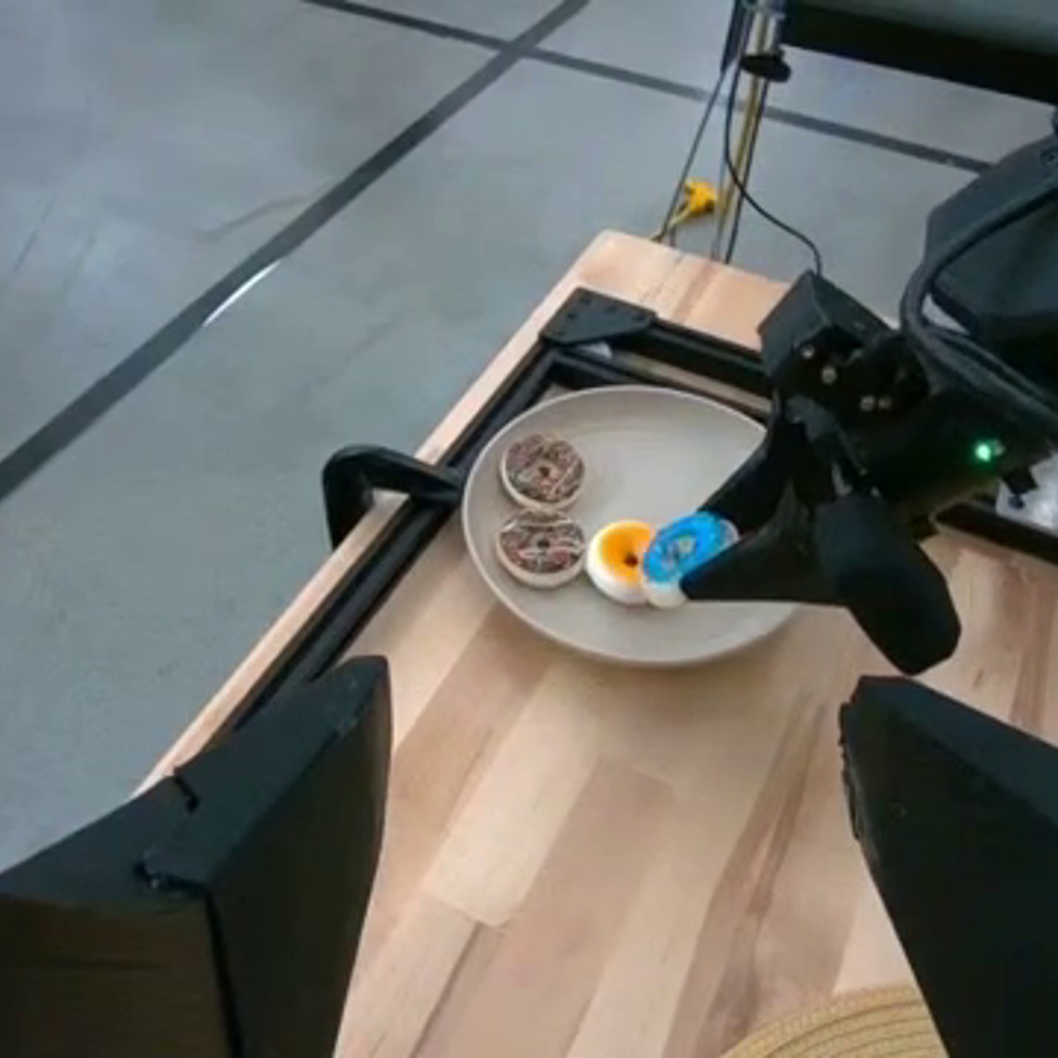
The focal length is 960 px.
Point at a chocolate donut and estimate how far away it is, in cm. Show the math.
Pixel: (542, 465)
Endpoints: (501, 471), (583, 471)
Apparent size = 583 − 501 = 82 px
True size ≈ 4.7 cm
Depth = focal length × true size / apparent size = 960 × 4.7 / 82 = 55.0 cm
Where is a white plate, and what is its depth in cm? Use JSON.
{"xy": [665, 442], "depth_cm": 57.6}
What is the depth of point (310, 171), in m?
2.402
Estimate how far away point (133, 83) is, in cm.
267.6
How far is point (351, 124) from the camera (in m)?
2.564
